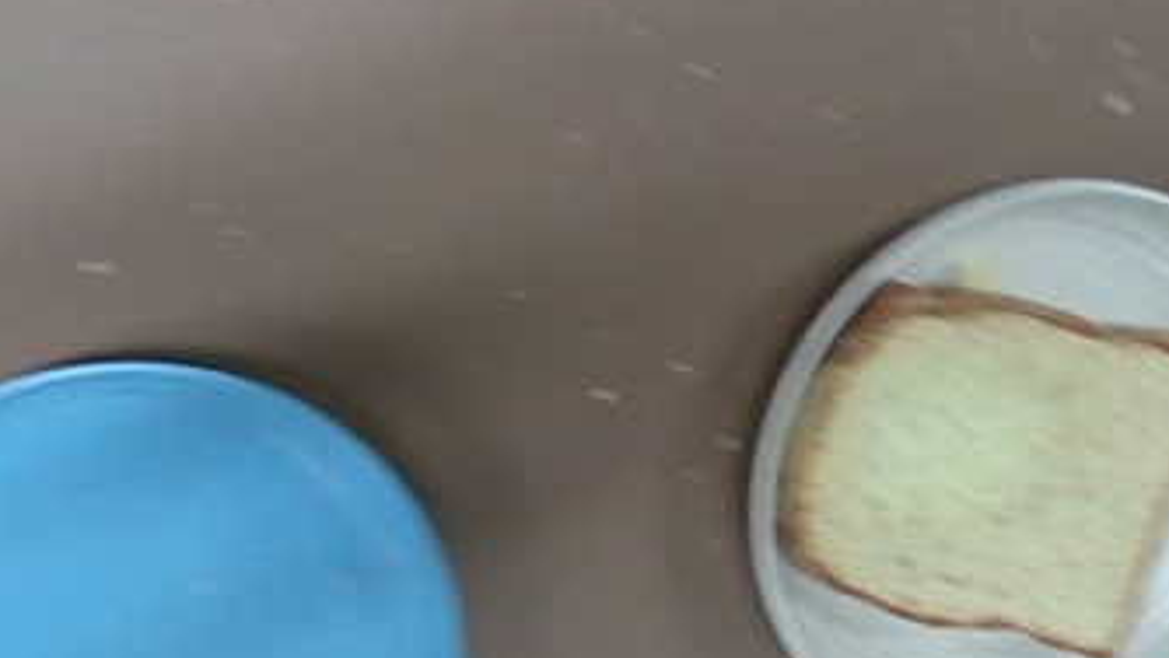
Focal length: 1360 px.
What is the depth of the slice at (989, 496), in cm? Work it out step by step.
Real span ≈ 11.0 cm
Edge pixels: (961, 625), (1032, 304)
Span in the image = √((1032 − 961)² + (625 − 304)²) = 329 px
Distance = focal length × real span / span in the image = 1360 × 11.0 / 329 = 45.5 cm
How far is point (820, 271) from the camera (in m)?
0.44
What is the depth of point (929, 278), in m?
0.43
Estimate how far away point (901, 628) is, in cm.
45.6
